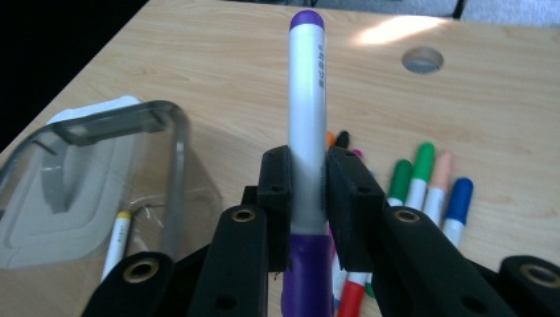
* **point-to-point distance the surface at (462,69)–the purple marker at pixel (307,119):** 341 millimetres
* **depth separation the surface at (517,115) to the surface at (267,73):** 112 millimetres
* **depth difference (the surface at (52,64) farther than the surface at (148,19)):** 128 millimetres
* **more distant of the surface at (110,231) / the purple marker at pixel (307,119):** the surface at (110,231)
